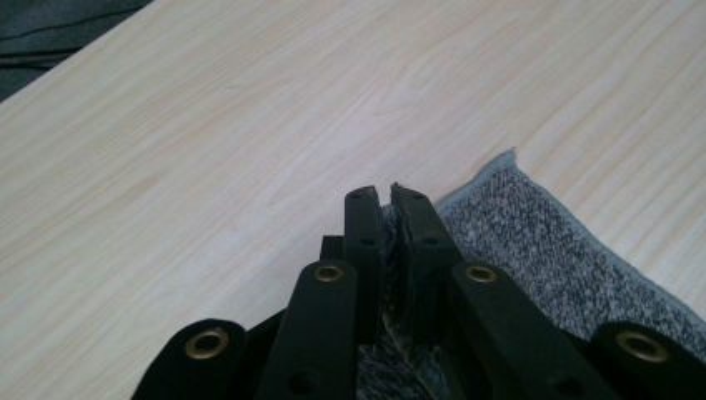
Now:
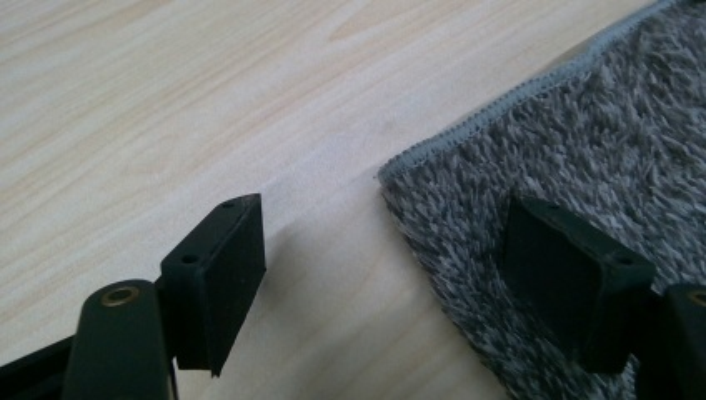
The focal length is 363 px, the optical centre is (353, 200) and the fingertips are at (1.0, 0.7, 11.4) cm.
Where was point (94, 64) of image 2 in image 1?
[105, 242]
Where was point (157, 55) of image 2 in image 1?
[149, 230]
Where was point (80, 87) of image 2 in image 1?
[97, 262]
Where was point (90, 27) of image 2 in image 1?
[99, 212]
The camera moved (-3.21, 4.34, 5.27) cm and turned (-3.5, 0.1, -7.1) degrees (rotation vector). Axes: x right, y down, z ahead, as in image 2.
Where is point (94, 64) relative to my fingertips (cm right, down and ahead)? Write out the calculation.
Match in image 1: (105, 242)
Lens distortion: small
Without the rotation = (105, 242) rotated by (3.5, -0.1, 7.1) degrees = (103, 189)
Parallax in y = 189 - 64 = 125 px
Pixels from centre = 189 - 200 = -11 px
Depth = (focal length · move down - pixels from centre · move ahead) / parallax = (363 · 4.34 - (-11) · 5.27) / 125 = (1575.42 - (-57.97)) / 125 = 1633.39 / 125 = 13.1 cm
Right of the camera ≈ -9.5 cm
Down from the camera ≈ -5.0 cm
From the fingertips = (right, down, depth) - fingertips = (-9.5, -5.0, 13.1) - (1.0, 0.7, 11.4) = (-10.5, -5.7, 1.7) cm
Would the fingertips close on that exact spot? no
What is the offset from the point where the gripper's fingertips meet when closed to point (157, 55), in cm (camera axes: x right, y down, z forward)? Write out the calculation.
Match in image 1: (149, 230)
Lens distortion: small
Without the rotation = (149, 230) rotated by (3.5, -0.1, 7.1) degrees = (148, 182)
Parallax in y = 182 - 55 = 127 px
Pixels from centre = 182 - 200 = -18 px
Depth = (focal length · move down - pixels from centre · move ahead) / parallax = (363 · 4.34 - (-18) · 5.27) / 127 = (1575.42 - (-94.86)) / 127 = 1670.28 / 127 = 13.2 cm
Right of the camera = (x - centre x) · depth / focal length = (157 - 353) · 13.2 / 363 = -7.1 cm
Down from the camera = (y - centre y) · depth / focal length = (55 - 200) · 13.2 / 363 = -5.3 cm
From the fingertips = (right, down, depth) - fingertips = (-7.1, -5.3, 13.2) - (1.0, 0.7, 11.4) = (-8.1, -6.0, 1.8) cm
Would the fingertips close on that exact spot? no
